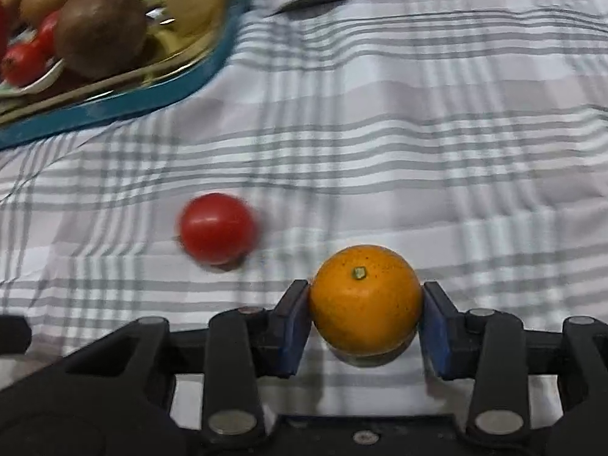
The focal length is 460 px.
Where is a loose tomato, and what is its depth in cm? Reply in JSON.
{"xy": [217, 229], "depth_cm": 18.4}
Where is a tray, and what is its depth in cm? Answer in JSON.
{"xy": [112, 110], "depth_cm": 26.6}
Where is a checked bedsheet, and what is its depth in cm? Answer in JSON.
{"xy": [539, 147], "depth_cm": 22.3}
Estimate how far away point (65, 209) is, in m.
0.230
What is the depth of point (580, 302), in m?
0.169
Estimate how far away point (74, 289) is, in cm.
19.7
